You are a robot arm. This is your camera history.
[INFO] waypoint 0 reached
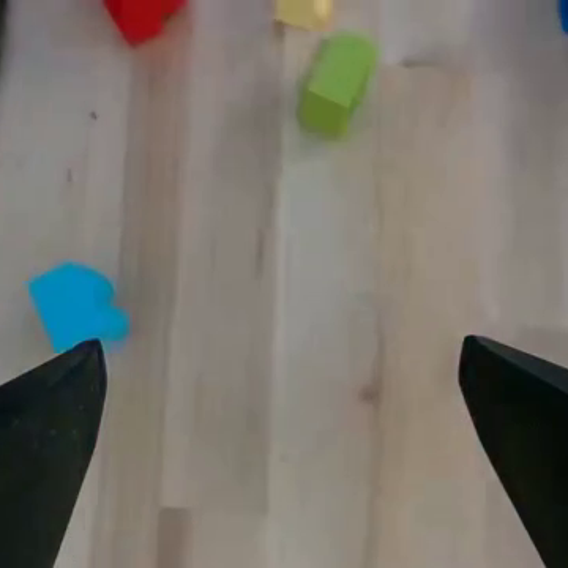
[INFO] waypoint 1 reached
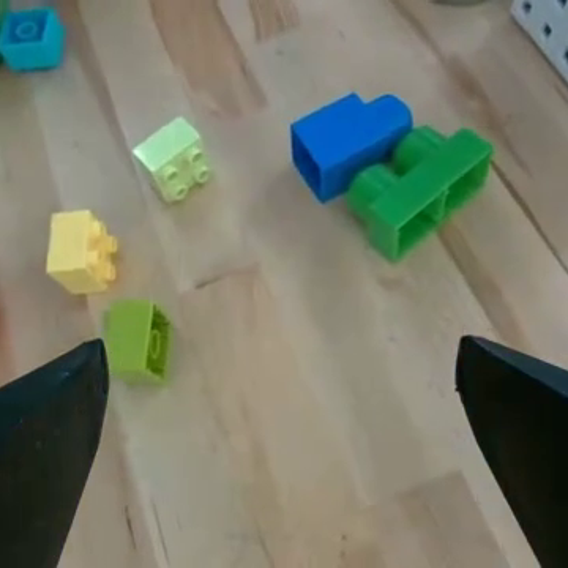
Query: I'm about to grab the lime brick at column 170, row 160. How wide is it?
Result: 3.0 centimeters
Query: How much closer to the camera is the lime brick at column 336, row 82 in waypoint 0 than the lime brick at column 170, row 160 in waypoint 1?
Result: 4.8 centimeters
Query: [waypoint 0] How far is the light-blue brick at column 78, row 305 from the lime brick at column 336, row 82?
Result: 13.6 centimeters
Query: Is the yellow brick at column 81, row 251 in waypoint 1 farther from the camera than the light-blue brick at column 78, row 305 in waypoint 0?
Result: Yes
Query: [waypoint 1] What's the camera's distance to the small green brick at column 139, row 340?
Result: 22.3 centimeters
